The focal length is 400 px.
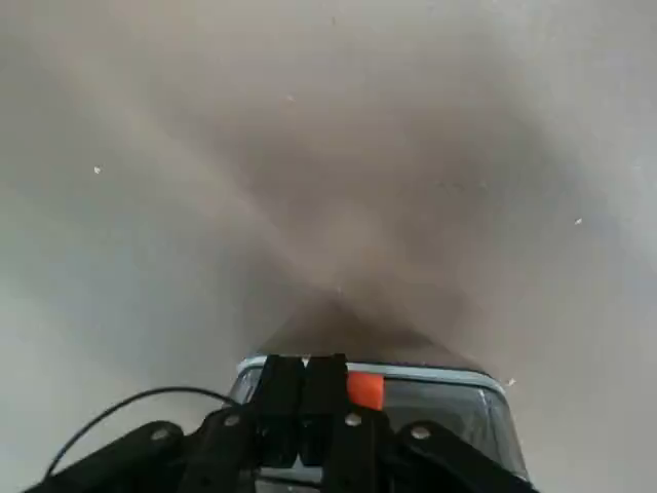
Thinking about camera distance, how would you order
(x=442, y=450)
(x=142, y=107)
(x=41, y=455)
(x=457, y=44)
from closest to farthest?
(x=442, y=450)
(x=457, y=44)
(x=142, y=107)
(x=41, y=455)

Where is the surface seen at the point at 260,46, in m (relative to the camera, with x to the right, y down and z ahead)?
(-0.023, -0.066, 0.128)

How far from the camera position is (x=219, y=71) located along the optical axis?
0.439 ft

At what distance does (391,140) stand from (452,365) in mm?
108

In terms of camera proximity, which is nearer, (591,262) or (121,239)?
(591,262)

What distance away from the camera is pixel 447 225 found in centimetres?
14.8

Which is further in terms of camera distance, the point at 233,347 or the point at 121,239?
the point at 233,347

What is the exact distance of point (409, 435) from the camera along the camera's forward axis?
95 millimetres

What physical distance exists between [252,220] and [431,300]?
0.081 meters

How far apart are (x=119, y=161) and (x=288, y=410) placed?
11.8cm

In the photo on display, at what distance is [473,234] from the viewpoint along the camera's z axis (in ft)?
0.486

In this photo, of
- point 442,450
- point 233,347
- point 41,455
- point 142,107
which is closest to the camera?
point 442,450

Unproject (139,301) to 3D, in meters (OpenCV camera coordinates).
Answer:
(-0.096, 0.025, 0.197)

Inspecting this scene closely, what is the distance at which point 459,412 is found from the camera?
0.175 metres

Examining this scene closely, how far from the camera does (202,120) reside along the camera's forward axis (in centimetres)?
14.4

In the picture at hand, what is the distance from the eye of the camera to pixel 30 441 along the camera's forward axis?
0.949ft

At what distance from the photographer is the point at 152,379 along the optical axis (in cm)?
22.7

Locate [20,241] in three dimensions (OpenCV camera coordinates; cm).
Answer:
(-15.1, -0.4, 19.0)

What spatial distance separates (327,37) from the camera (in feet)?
0.404

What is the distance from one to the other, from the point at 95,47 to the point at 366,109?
97 mm

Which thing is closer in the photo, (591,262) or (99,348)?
(591,262)

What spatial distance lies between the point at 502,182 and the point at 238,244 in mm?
106

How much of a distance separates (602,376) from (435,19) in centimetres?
16.0
